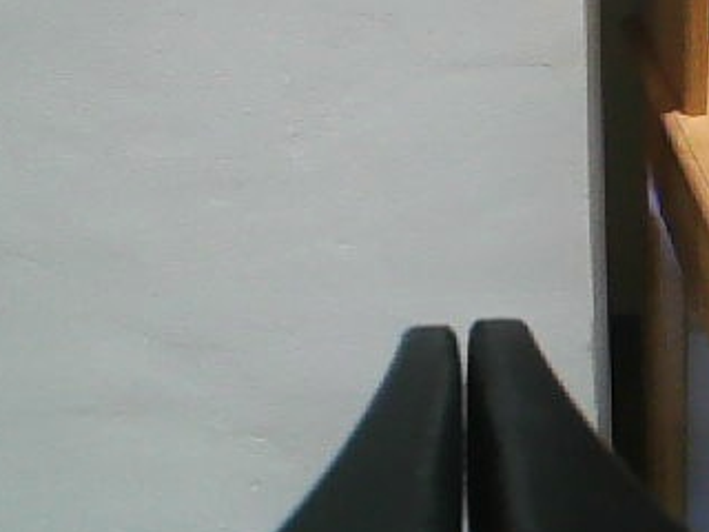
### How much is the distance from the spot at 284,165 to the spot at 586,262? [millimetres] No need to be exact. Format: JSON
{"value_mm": 227}

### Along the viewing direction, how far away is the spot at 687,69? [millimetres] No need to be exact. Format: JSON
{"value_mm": 707}

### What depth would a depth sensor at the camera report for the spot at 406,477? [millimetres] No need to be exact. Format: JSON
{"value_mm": 88}

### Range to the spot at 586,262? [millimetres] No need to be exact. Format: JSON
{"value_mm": 787}

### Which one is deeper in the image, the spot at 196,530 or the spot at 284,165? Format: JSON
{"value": "spot at 196,530"}

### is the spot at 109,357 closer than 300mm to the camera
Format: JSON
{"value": false}

